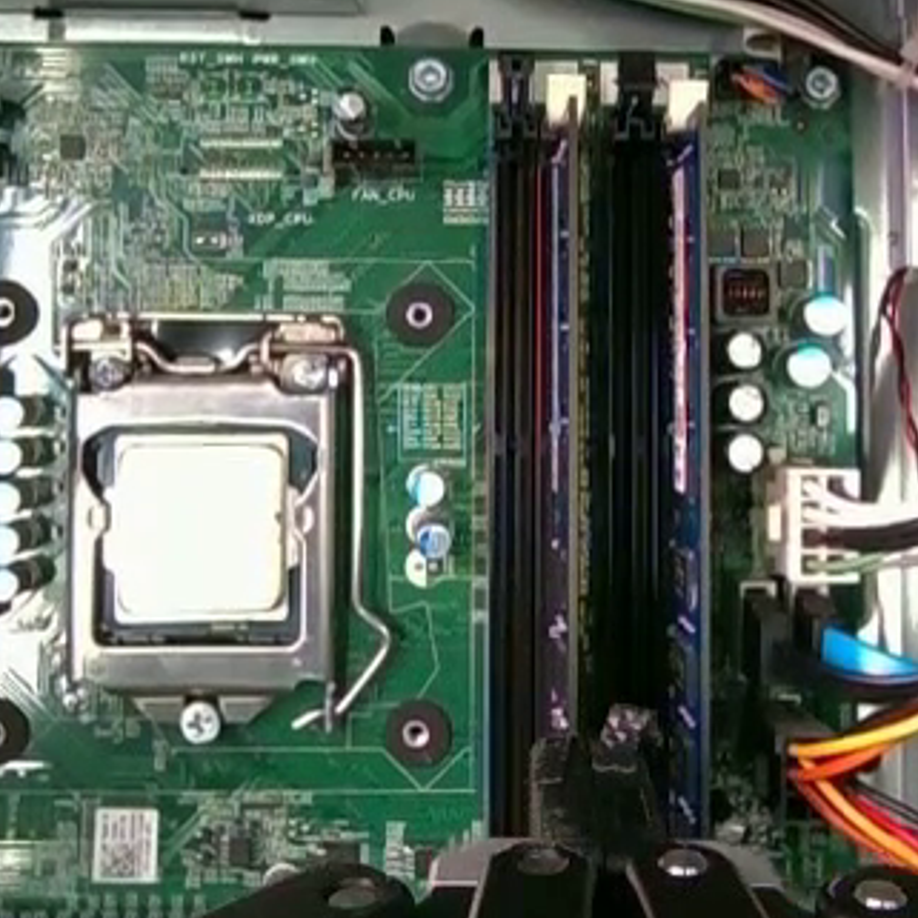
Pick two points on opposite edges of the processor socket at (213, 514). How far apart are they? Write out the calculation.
True span ≈ 6.7 cm
Edges: (212, 317), (215, 695)
Span in the image = √((215 − 212)² + (695 − 317)²) = 378 px
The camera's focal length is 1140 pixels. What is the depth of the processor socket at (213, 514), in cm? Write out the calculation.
Depth = focal length × true span ÷ span in the image = 1140 × 6.7 ÷ 378 = 20.2 cm
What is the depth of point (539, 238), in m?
0.203
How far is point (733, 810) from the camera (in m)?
0.197
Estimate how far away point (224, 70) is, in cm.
20.8
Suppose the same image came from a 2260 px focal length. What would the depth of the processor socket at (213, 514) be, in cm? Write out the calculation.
Depth = focal length × true span ÷ span in the image = 2260 × 6.7 ÷ 378 = 40.1 cm
